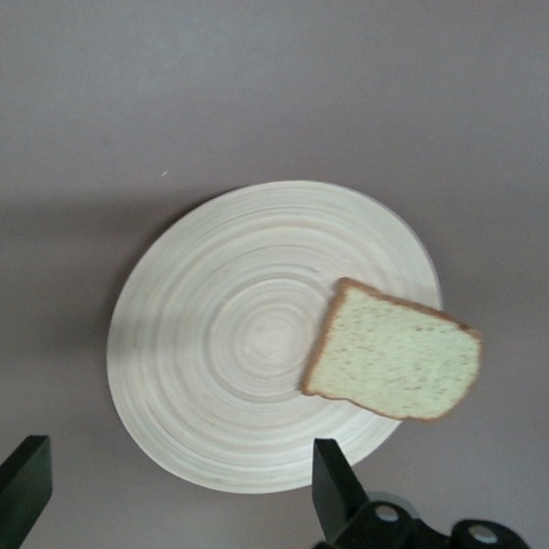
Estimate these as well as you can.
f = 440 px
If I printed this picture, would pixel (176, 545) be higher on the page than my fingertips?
no
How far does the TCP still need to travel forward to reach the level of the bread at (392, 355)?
around 23.0 centimetres
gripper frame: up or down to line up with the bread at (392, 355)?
down
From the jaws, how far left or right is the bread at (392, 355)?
right: 17.2 centimetres
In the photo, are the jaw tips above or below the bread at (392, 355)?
below
